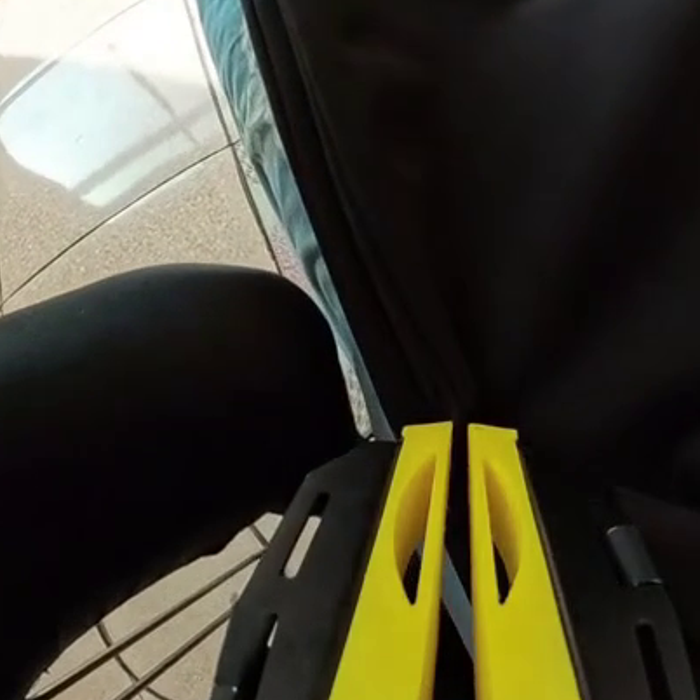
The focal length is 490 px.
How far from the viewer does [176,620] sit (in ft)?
3.15

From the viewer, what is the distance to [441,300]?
9.86 inches

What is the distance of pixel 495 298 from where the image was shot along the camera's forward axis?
0.24 meters

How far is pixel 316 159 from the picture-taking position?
0.27m

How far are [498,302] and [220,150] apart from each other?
1042 millimetres

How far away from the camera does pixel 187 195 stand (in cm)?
111.0

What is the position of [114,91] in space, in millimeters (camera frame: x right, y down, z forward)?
(-673, -726, 1224)

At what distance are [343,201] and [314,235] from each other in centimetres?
2.5

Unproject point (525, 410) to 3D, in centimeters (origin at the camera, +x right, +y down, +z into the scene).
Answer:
(8.6, 2.8, 22.9)

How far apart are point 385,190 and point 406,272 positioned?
1.85 inches

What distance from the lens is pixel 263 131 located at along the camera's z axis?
32.0 centimetres

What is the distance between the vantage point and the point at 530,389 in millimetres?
230

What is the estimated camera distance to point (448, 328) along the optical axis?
247mm

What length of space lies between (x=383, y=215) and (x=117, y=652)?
1.23m

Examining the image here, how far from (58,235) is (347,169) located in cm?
122.5

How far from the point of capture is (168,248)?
43.43 inches

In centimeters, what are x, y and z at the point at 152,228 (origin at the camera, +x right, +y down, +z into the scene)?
(-46.8, -29.1, 112.1)
